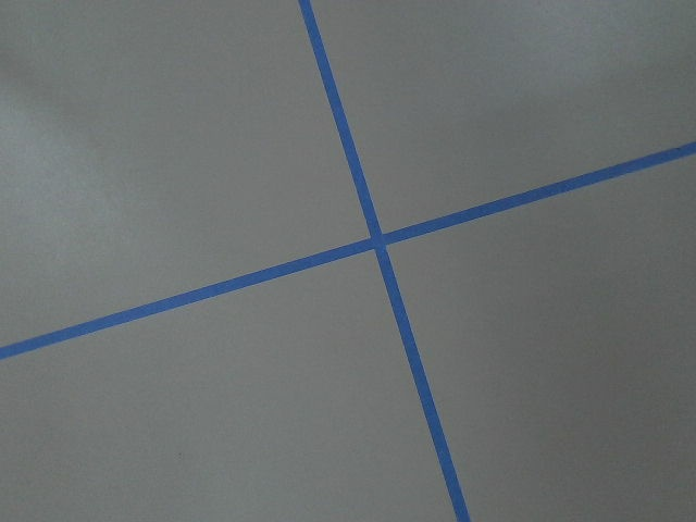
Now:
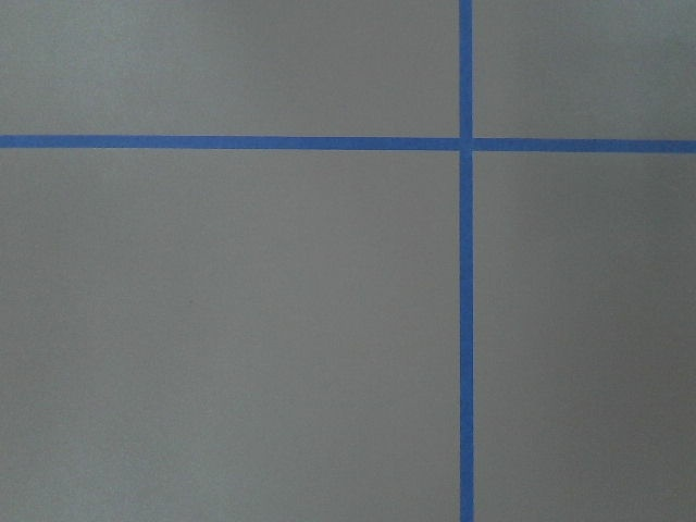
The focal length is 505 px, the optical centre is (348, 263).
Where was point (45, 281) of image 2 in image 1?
[46, 473]
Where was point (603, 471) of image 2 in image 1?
[590, 496]
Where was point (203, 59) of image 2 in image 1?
[133, 237]
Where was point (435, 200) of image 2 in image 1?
[366, 298]
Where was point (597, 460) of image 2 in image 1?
[582, 487]
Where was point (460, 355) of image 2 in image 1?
[430, 429]
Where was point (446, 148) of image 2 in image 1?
[362, 250]
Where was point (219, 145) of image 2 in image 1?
[166, 307]
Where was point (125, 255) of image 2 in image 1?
[111, 428]
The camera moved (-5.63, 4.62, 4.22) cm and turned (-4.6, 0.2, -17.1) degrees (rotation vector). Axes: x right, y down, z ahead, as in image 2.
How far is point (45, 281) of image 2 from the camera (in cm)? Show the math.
In image 1: (46, 473)
Lens distortion: small
Corrected for the turn = (46, 473) rotated by (4.6, -0.2, 17.1) degrees = (9, 333)
Disparity in y = 333 − 281 = 52 px
Pixels from centre = 333 − 263 = 70 px
Depth = (focal length × move down − pixels from centre × move ahead) / disparity = (505 × 4.62 − 70 × 4.22) / 52 = (2333.1 − 295.4) / 52 = 2037.7 / 52 = 39.2 cm
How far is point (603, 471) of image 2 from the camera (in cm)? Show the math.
In image 1: (590, 496)
Lens distortion: small
Corrected for the turn = (590, 496) rotated by (4.6, -0.2, 17.1) degrees = (509, 506)
Disparity in x = 509 − 603 = -94 px
Pixels from centre = 509 − 348 = 161 px
Depth = (focal length × move right − pixels from centre × move ahead) / disparity = (505 × (-5.63) − 161 × 4.22) / (-94) = (-2843.15 − 679.42) / (-94) = -3522.57 / (-94) = 37.5 cm
